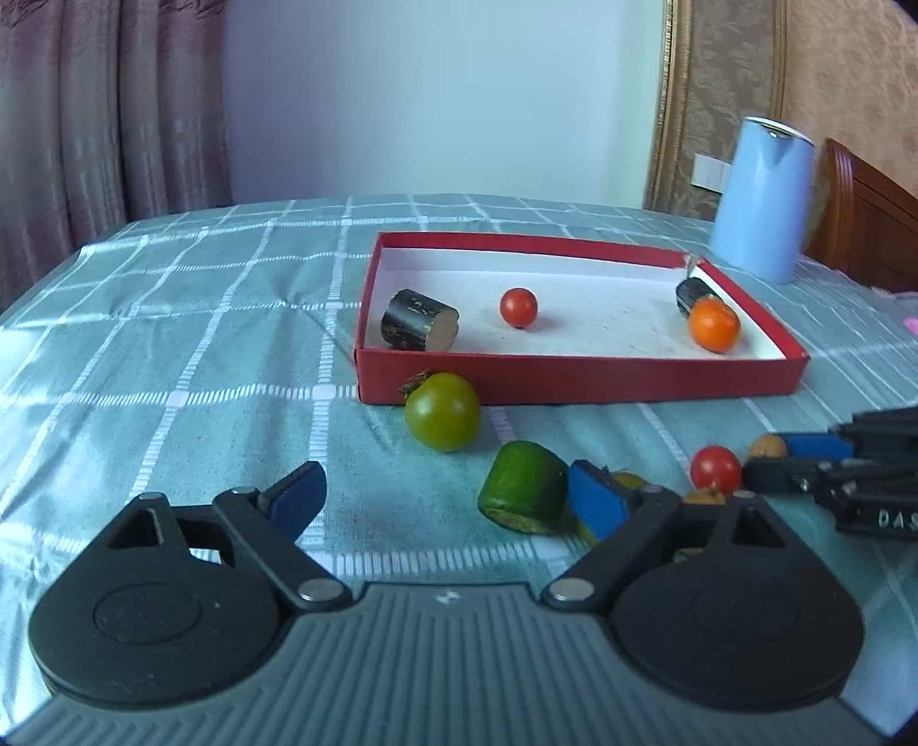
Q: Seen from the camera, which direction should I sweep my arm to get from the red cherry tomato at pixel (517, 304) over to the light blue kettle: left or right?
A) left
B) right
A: B
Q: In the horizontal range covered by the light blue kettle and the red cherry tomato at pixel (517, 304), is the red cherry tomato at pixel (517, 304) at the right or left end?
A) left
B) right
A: A
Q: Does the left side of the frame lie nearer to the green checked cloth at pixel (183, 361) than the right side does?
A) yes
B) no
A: A
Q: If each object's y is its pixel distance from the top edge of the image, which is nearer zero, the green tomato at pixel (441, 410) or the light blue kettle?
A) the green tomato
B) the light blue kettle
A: B
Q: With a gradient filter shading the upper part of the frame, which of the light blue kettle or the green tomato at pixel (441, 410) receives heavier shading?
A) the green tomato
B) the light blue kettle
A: B
